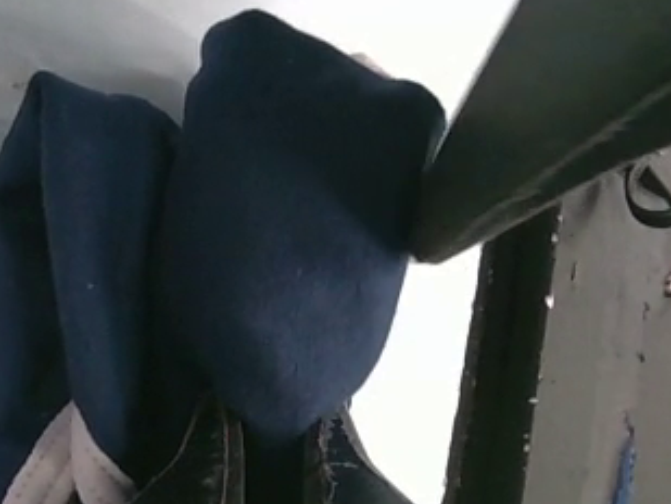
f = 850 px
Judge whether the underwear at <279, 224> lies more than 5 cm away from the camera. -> yes
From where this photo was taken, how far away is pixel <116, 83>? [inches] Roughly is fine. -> 6
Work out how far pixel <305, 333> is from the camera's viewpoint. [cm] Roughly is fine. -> 12
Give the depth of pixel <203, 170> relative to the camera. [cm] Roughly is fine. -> 12
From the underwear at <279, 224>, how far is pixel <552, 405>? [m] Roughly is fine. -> 0.16
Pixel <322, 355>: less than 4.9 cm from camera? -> no
